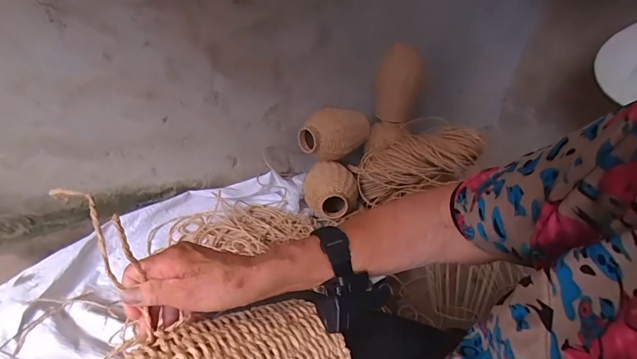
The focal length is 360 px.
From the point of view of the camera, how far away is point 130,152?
43.73 inches

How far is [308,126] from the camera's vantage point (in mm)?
1264

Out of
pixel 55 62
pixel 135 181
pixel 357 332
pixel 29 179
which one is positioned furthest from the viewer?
pixel 135 181

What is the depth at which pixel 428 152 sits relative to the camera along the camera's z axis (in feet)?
3.732

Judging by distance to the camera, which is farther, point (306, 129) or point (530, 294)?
point (306, 129)

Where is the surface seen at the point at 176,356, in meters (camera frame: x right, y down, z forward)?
(-0.110, 0.136, 0.279)

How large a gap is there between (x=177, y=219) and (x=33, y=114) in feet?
1.629

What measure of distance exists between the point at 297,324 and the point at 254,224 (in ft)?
2.864

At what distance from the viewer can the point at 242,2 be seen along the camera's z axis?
1.005 metres

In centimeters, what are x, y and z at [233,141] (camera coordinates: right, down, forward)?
(-29.9, -13.2, 127.4)

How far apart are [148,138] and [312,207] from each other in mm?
562

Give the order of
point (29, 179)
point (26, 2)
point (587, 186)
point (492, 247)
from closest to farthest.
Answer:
point (587, 186) → point (492, 247) → point (26, 2) → point (29, 179)

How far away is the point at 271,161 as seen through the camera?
1407 mm

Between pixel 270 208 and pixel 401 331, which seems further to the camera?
pixel 270 208

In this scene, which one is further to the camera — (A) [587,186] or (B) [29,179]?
(B) [29,179]

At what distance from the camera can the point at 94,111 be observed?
1.007m

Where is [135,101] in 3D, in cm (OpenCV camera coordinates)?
(-53.3, -22.6, 105.1)

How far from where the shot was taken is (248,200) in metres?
1.338

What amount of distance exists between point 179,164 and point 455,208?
1.092m

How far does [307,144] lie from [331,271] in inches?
38.62

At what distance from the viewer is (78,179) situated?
3.628 feet

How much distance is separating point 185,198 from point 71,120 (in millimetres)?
419

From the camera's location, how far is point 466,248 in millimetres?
373
